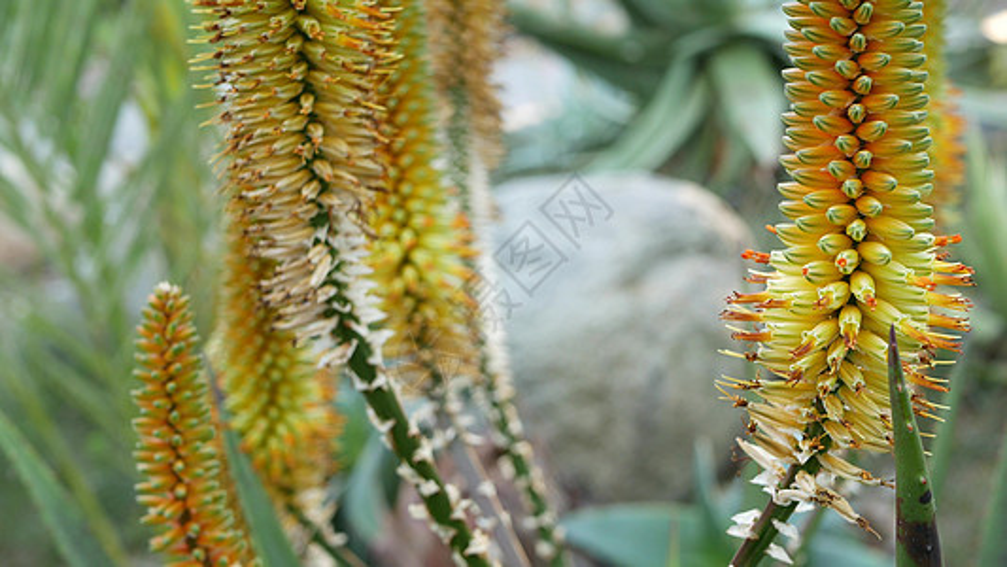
Input: Edge to edge, how wide is the gray rock near (618, 326)? Tell me briefly.
Output: Approximately 0.45 m.
Input: which of the aloe leaf near (750, 97) and the gray rock near (618, 326) does the camera see from farther away
Tell me briefly.
Output: The more distant is the aloe leaf.
